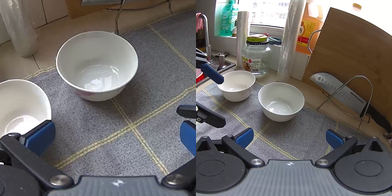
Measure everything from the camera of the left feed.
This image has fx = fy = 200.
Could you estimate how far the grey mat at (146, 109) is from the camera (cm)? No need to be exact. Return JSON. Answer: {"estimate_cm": 27}
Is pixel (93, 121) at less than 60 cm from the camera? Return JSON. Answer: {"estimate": true}
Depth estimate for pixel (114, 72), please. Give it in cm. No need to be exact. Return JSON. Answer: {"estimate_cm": 30}
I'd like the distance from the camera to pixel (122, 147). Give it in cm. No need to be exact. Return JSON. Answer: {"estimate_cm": 25}
